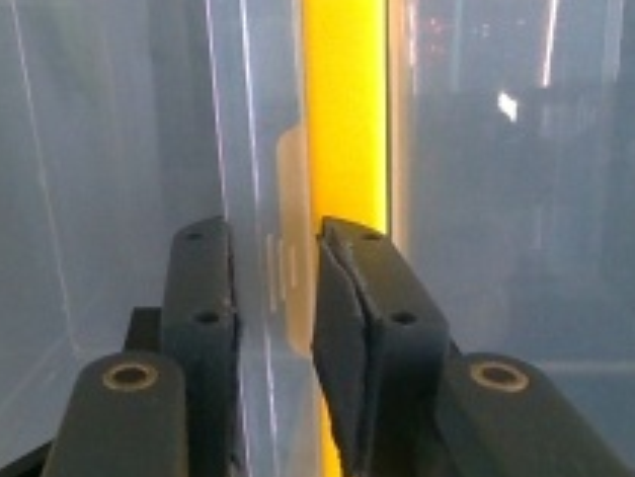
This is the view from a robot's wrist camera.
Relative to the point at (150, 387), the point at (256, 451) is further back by 38 millimeters.
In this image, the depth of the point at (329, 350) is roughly 91 millimeters.
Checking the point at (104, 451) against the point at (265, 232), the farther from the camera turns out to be the point at (265, 232).
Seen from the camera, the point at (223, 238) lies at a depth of 95 millimeters.
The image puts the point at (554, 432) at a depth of 66 millimeters.
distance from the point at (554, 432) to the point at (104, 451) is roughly 43 millimeters
